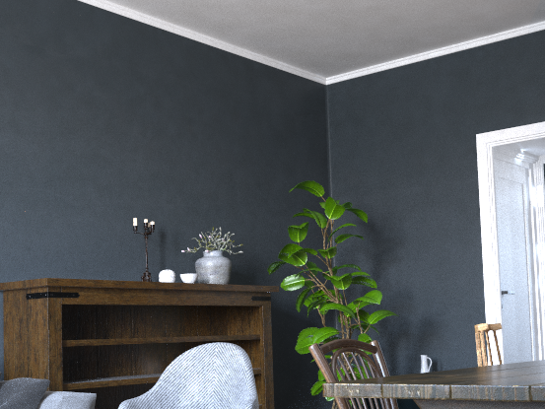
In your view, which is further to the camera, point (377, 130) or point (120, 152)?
point (377, 130)

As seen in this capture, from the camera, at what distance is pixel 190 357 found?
393cm

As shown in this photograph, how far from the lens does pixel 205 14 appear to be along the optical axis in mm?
5970

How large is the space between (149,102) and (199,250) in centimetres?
107

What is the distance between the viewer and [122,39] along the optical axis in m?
5.77

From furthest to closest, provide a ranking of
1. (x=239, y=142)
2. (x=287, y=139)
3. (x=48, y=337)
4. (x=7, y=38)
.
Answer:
(x=287, y=139) → (x=239, y=142) → (x=7, y=38) → (x=48, y=337)

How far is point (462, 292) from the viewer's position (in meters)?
6.54

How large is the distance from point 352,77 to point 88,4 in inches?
101

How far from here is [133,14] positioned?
5860 millimetres

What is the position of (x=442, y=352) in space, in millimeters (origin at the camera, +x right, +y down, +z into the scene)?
(1296, 1124, 6593)

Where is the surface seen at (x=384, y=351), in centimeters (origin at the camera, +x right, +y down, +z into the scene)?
(90, 117, 691)

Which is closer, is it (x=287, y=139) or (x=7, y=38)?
(x=7, y=38)

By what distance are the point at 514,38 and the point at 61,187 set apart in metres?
3.46

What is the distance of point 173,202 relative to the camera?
5.94 metres

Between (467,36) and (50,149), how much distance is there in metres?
3.24

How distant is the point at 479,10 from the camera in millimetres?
6084

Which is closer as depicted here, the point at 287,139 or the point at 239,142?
the point at 239,142

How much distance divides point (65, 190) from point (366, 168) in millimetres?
2812

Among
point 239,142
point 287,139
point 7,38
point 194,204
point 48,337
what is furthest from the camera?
point 287,139

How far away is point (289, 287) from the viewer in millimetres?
6201

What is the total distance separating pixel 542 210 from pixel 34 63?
422cm

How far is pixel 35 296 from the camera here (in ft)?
15.1

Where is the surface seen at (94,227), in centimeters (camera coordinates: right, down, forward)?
(-110, 14, 537)
